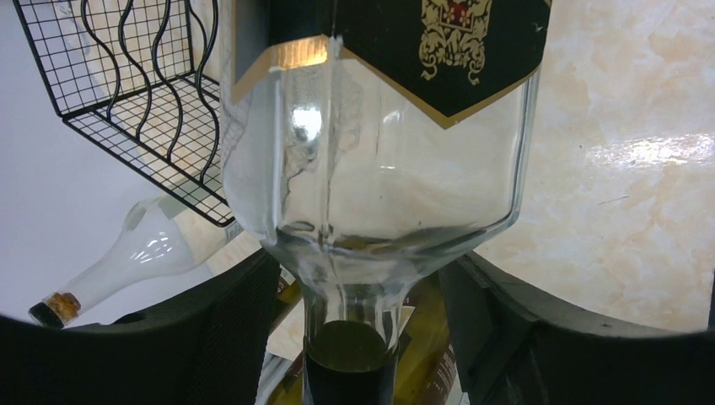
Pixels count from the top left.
Slicing the image top to bottom at a point between the wine bottle at (x=167, y=240) and the black cap at (x=40, y=312), would the wine bottle at (x=167, y=240) be in the right or left half? -> right
In a left-right mirrored copy of the photo, which side of the wine bottle at (x=167, y=240) is the black cap at (x=40, y=312) on, left or right? -> right
